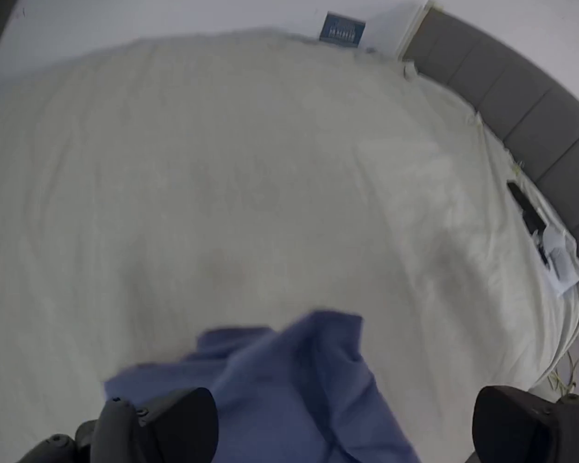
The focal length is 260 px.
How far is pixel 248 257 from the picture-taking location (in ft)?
0.854

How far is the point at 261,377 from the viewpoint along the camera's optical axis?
19.2cm

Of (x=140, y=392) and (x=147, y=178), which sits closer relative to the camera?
(x=140, y=392)

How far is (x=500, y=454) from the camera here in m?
0.043

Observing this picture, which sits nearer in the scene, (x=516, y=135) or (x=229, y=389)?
(x=229, y=389)

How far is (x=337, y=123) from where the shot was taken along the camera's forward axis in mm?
435

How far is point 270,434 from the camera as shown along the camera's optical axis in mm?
163

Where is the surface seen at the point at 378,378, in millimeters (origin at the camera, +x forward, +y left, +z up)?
(207, -78, -136)

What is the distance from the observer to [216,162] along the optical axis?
1.070 ft

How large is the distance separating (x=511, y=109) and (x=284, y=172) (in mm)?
710

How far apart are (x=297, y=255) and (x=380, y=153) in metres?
0.251

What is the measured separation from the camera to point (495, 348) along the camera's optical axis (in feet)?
0.782

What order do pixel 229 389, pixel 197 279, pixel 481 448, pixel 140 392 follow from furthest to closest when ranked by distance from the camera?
pixel 197 279 > pixel 229 389 > pixel 140 392 > pixel 481 448

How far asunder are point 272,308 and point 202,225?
0.374ft

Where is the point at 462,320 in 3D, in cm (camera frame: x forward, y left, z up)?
(25.8, -20.7, -10.6)

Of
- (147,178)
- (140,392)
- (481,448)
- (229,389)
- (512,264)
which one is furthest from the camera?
(512,264)

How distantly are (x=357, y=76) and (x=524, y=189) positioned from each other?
53.2 centimetres

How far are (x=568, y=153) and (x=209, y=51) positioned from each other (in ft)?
3.107

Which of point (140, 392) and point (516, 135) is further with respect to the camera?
point (516, 135)

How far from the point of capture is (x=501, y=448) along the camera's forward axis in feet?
0.142

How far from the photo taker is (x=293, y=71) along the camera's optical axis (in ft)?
1.799

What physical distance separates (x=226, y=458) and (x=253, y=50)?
819mm

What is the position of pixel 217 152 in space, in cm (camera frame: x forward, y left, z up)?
(33.8, 9.7, 10.5)
